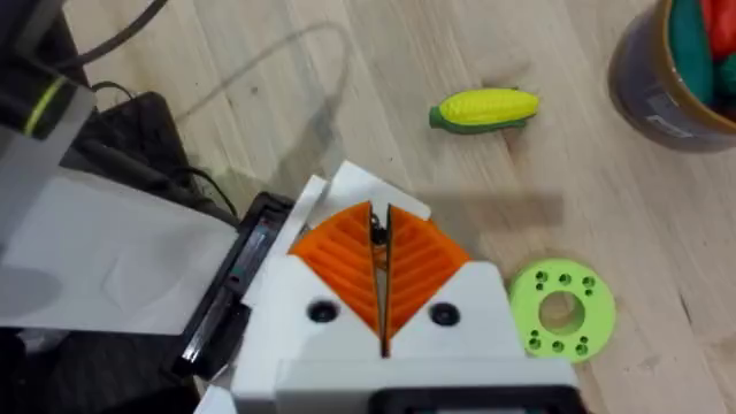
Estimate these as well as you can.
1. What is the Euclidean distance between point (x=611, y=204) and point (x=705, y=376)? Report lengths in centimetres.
Just about 16.4 cm.
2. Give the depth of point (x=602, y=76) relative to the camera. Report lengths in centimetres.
Estimated at 36.2 cm.
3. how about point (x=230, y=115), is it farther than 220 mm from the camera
yes
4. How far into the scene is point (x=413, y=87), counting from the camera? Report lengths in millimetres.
Approximately 381 mm.
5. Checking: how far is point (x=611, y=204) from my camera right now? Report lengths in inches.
Its depth is about 14.2 in.
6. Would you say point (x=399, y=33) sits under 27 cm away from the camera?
no
